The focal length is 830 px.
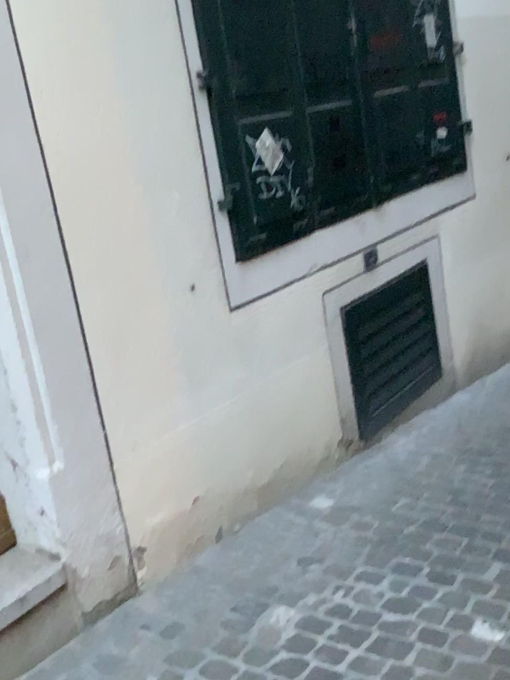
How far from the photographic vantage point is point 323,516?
126 inches

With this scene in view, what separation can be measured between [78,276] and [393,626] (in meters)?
1.35

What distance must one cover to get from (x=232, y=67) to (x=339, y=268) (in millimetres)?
1039

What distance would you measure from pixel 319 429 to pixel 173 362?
97 centimetres

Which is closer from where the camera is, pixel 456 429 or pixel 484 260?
pixel 456 429

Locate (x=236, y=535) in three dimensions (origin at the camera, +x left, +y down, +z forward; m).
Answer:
(0.07, 0.71, 3.08)

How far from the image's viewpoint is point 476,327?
482 centimetres

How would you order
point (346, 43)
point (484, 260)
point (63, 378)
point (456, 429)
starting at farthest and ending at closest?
point (484, 260), point (456, 429), point (346, 43), point (63, 378)

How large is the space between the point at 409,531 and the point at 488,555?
12.1 inches

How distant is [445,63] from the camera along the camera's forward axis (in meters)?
4.47

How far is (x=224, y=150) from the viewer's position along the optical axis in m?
2.99

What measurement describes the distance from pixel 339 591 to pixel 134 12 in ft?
6.32

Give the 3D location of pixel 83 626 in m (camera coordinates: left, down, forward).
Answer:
(0.51, 0.84, 2.53)

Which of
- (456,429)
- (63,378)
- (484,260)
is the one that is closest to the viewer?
(63,378)

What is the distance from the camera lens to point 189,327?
9.44 feet

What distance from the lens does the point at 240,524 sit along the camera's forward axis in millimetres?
3149

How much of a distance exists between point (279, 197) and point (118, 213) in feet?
2.90

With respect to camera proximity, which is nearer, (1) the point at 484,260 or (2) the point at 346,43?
(2) the point at 346,43

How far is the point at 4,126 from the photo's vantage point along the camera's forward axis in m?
2.25

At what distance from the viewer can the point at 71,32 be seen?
7.91 feet

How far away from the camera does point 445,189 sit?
447 cm

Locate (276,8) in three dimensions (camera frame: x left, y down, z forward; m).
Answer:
(-0.08, -1.30, 3.18)
